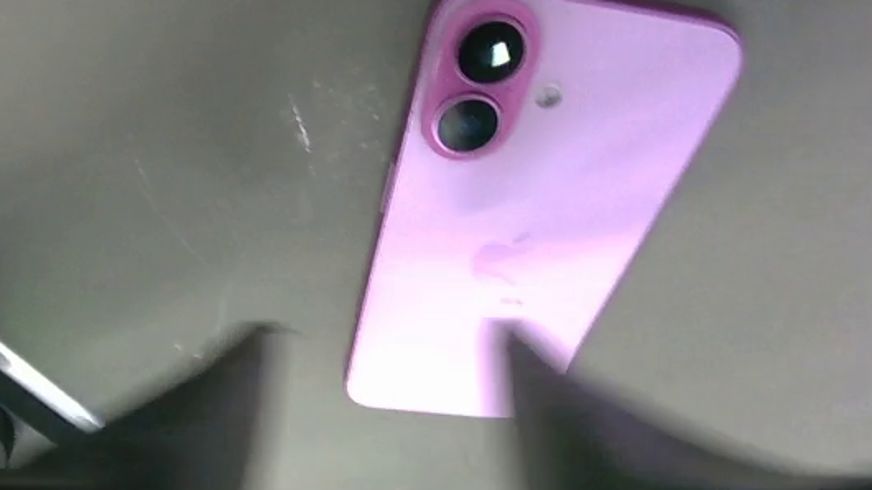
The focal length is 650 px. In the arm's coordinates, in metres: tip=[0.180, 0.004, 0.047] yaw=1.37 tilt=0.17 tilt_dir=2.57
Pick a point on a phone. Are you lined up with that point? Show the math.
Phone: pixel (563, 104)
Spot straight below the gripper: (374, 245)
Offset right in the image ≈ 0.044 m
Offset up in the image ≈ 0.042 m
Image right, in the arm's axes = (cos(yaw), sin(yaw)) = (cos(1.37), sin(1.37)) = (0.199, 0.980)
Image up, in the arm's axes = (-sin(yaw), cos(yaw)) = (-0.980, 0.199)
Move = offset right × image right + offset up × image up = 0.044 × (0.199, 0.980) + 0.042 × (-0.980, 0.199) = (-0.032, 0.051) m
New position = tip + move = (0.180, 0.004) + (-0.032, 0.051) = (0.148, 0.055) m
Distance to move = √((-0.032)² + 0.051²) = 0.060 m
Lined up (within 0.02 m)? 0.060 ≥ 0.02, so no
